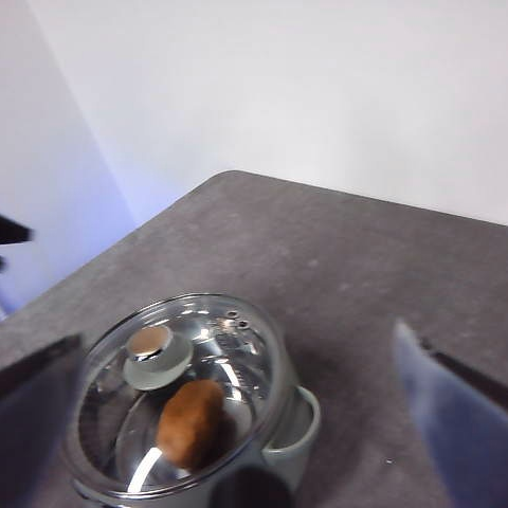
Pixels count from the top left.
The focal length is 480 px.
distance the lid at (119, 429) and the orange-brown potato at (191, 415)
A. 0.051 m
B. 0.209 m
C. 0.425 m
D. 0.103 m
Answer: D
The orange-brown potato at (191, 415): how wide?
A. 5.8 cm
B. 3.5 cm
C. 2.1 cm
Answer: A
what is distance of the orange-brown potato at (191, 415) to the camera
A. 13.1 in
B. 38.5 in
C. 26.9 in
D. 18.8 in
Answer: D
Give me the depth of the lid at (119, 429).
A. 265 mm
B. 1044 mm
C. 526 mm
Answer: C
